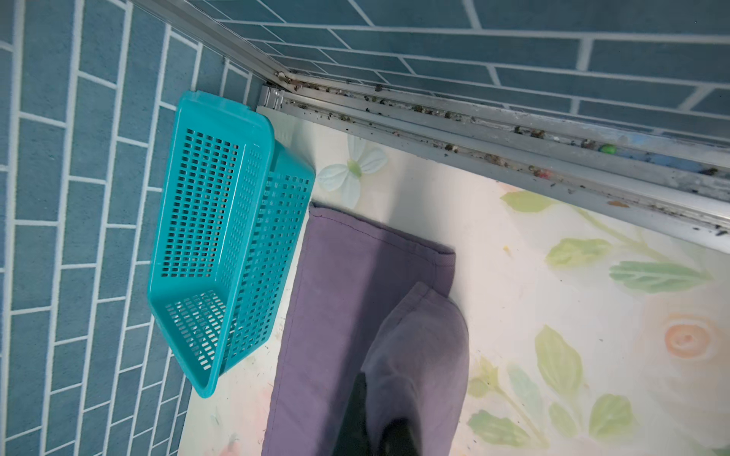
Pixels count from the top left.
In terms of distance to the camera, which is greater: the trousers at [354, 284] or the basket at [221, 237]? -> basket
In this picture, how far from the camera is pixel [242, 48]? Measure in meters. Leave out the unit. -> 0.412
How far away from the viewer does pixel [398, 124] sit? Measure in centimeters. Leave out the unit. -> 33.1
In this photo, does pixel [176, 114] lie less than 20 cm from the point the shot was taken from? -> No.
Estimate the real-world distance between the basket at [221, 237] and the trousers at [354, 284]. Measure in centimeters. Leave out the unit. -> 32.5
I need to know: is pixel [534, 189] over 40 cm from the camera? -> No.
